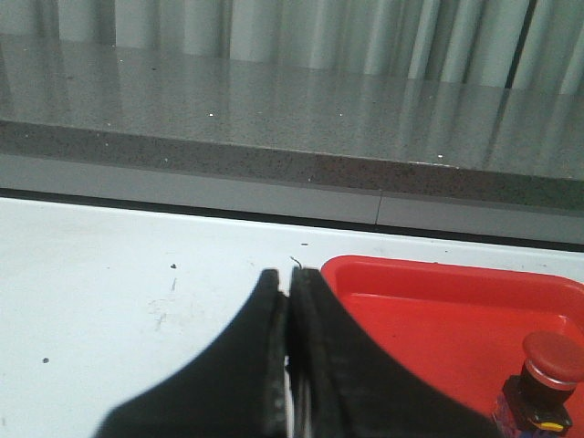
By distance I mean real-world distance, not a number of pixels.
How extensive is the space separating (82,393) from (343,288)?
0.752 ft

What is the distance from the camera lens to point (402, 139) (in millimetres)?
601

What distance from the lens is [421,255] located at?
0.513 m

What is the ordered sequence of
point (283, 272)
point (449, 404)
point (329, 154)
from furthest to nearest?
point (329, 154) > point (283, 272) > point (449, 404)

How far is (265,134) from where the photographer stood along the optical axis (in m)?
0.560

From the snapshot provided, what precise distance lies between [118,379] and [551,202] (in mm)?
488

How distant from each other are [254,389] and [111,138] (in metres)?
0.500

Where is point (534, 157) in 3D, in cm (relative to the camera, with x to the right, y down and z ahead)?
(31.0, -5.3, 58.0)

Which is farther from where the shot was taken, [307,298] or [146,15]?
[146,15]

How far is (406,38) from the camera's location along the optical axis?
1.059 metres

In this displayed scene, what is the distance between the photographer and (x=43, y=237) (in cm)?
47.3

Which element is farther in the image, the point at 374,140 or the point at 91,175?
the point at 374,140

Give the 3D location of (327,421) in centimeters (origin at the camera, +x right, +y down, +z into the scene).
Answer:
(0.5, 3.4, 6.8)

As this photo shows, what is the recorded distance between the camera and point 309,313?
0.309ft

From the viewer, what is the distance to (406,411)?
6.2cm

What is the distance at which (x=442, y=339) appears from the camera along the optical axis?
38.3 centimetres

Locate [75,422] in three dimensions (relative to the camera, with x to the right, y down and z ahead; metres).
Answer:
(-0.137, 0.141, 0.284)

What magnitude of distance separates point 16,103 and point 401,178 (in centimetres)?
49.0

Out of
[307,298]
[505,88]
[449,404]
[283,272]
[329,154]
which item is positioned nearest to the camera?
[449,404]

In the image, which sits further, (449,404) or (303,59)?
(303,59)

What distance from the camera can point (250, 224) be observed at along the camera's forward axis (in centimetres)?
54.4

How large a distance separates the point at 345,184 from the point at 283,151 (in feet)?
0.276
